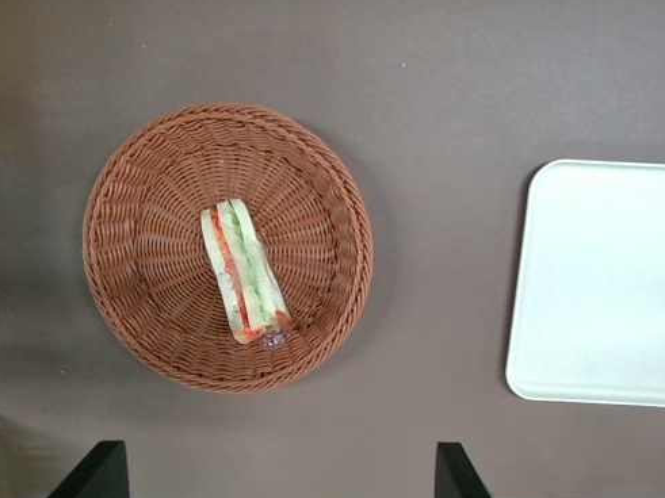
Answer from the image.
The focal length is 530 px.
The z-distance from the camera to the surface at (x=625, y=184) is 55.2 cm.
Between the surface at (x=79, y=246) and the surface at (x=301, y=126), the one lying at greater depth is the surface at (x=79, y=246).
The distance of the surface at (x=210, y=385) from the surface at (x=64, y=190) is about 26.6 cm.
